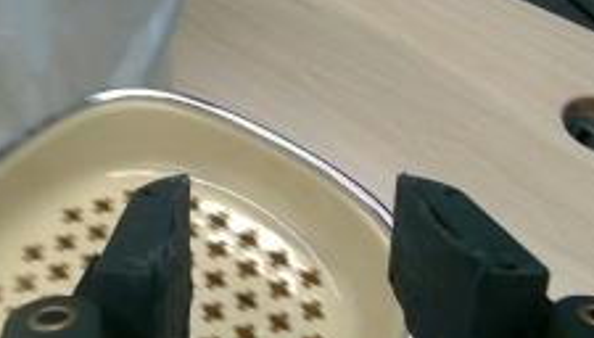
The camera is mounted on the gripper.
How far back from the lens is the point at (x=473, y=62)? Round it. roughly 16 inches
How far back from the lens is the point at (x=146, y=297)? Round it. roughly 3 inches
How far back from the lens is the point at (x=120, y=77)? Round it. roughly 10 inches
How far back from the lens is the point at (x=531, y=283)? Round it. roughly 3 inches
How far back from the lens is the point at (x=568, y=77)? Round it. roughly 16 inches
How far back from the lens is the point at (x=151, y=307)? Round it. roughly 3 inches
